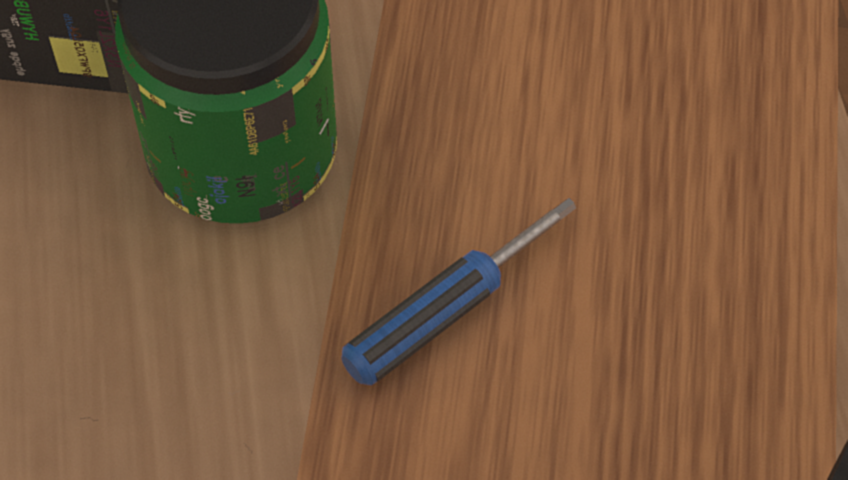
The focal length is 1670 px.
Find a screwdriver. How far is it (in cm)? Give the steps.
Pixel: (436, 305)
Edges: (349, 372), (573, 202)
Size in pixels = √((573 − 349)² + (372 − 202)²) = 281 px
Actual size ≈ 13.0 cm
Depth = focal length × actual size ÷ size in pixels = 1670 × 13.0 ÷ 281 = 77.3 cm
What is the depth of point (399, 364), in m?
0.71
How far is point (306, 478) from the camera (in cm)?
69.7
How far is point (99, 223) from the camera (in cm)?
76.1
